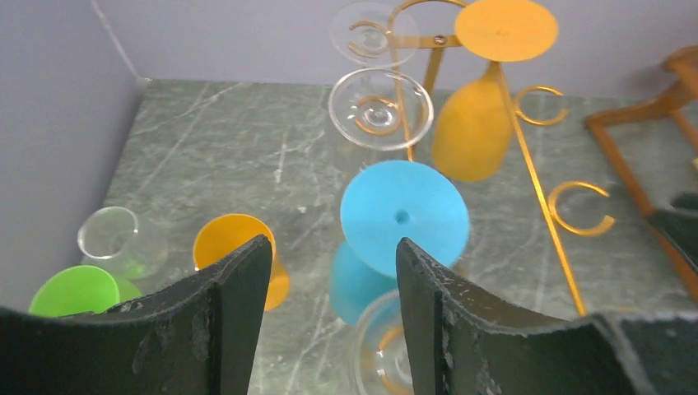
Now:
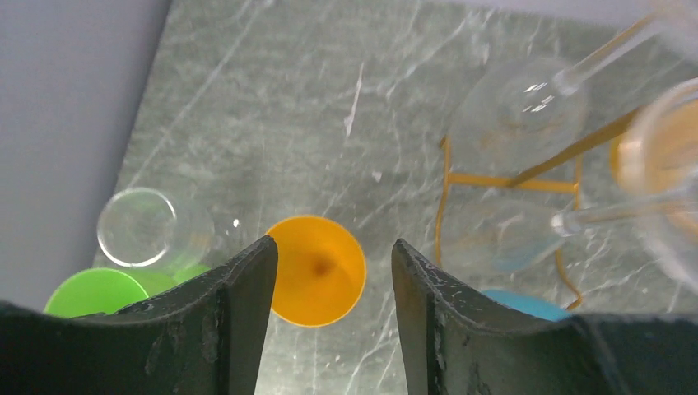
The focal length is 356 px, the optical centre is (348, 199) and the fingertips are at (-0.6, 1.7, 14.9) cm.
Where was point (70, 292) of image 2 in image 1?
[53, 288]
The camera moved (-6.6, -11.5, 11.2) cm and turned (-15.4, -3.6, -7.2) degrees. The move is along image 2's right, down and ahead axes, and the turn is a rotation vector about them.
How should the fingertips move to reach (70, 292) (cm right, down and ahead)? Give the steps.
Match in image 1: (53, 288)
Lens distortion: small
Corrected for the turn = (53, 288) rotated by (15.4, 3.6, 7.2) degrees = (91, 155)
Disparity in y = 155 − 292 = -137 px
Pixels from centre = 155 − 199 = -44 px
Depth = (focal length × move down − pixels from centre × move ahead) / disparity = (356 × (-11.5) − (-44) × 11.2) / (-137) = (-4094 − (-492.8)) / (-137) = -3601.2 / (-137) = 26.3 cm
Right of the camera ≈ -20.8 cm
Down from the camera ≈ 7.0 cm
Offset = (right, down, depth) − fingertips = (-20.8, 7.0, 26.3) − (-0.6, 1.7, 14.9) = (-20.2, 5.3, 11.4) cm
Between the fingers? no
